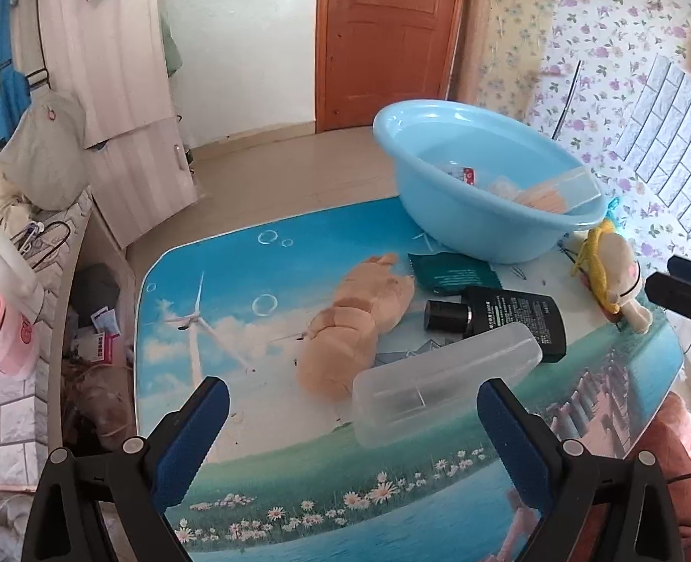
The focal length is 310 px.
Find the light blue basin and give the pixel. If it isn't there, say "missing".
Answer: (471, 222)
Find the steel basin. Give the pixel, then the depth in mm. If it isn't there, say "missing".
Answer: missing
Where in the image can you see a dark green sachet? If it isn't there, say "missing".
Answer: (453, 273)
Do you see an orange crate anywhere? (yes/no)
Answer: No.
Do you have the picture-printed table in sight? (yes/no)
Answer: Yes.
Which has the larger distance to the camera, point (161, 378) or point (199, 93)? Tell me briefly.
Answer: It's point (199, 93).
